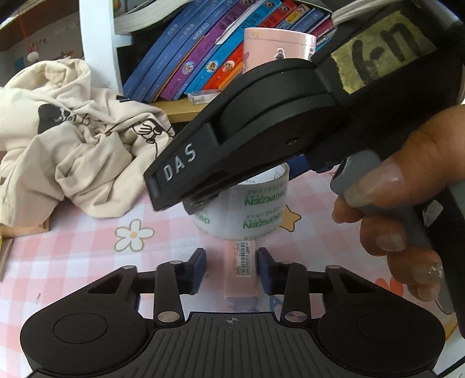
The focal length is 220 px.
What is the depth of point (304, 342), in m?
0.048
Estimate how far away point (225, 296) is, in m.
0.136
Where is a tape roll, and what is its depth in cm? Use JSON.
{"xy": [246, 211], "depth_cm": 14.9}
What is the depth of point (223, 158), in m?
0.064
